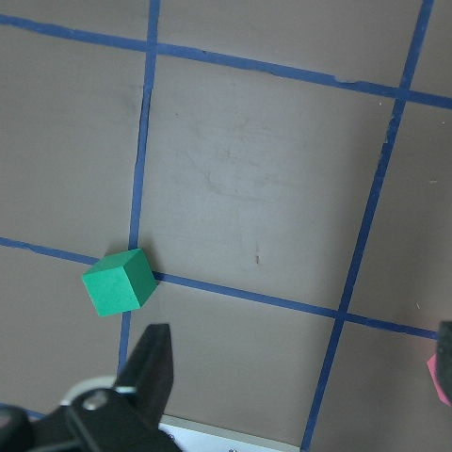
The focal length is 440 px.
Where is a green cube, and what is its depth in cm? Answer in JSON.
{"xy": [120, 282], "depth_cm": 44.5}
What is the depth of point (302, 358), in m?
0.508
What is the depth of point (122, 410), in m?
0.097
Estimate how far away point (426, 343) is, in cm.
48.4
